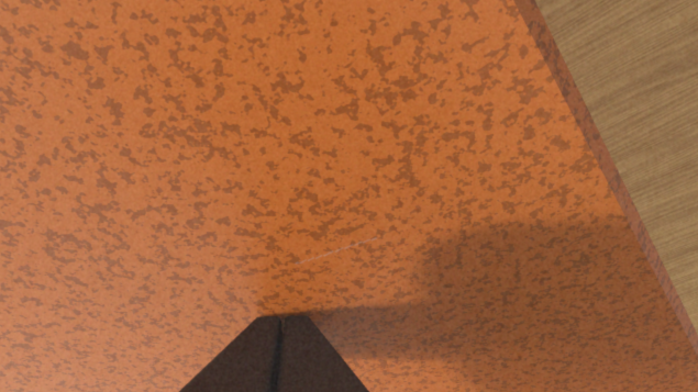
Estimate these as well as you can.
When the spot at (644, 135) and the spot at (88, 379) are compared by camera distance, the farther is the spot at (644, 135).
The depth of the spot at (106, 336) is 93 mm.
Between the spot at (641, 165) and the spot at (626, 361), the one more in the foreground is the spot at (626, 361).
